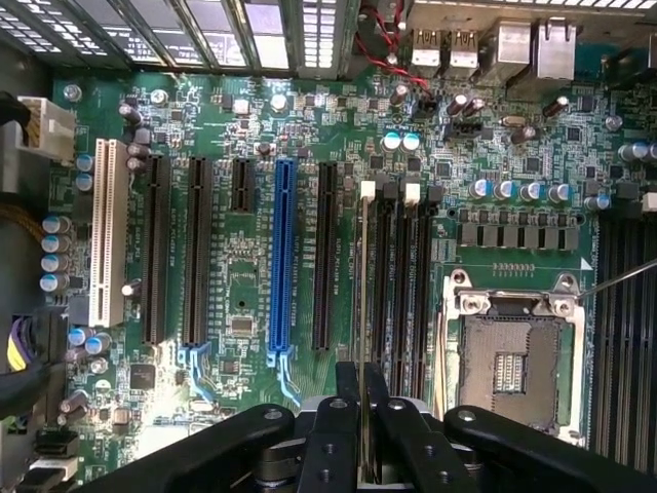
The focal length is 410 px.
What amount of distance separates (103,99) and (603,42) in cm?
24.0

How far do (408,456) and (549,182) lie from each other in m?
0.17

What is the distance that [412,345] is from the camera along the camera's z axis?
0.20 meters

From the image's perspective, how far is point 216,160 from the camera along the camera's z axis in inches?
7.80

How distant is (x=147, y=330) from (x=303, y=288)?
0.08 m

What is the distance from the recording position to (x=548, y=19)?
17.1 centimetres

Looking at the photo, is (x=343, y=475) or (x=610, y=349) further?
(x=610, y=349)

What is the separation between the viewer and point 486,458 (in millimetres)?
95

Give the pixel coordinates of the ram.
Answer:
[361, 298]

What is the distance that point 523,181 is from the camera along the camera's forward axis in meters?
0.20

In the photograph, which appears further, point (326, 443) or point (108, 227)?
point (108, 227)

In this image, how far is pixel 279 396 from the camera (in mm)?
199

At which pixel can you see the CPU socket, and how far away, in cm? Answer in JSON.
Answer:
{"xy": [510, 364], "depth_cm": 20.1}

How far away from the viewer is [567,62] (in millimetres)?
173

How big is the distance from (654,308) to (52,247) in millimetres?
296

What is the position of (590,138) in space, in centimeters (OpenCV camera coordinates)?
(13.4, -5.8, 20.4)

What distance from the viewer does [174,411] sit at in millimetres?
197

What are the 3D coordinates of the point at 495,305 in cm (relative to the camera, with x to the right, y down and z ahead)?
(8.4, 2.7, 20.2)

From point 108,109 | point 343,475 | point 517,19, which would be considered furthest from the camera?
point 108,109
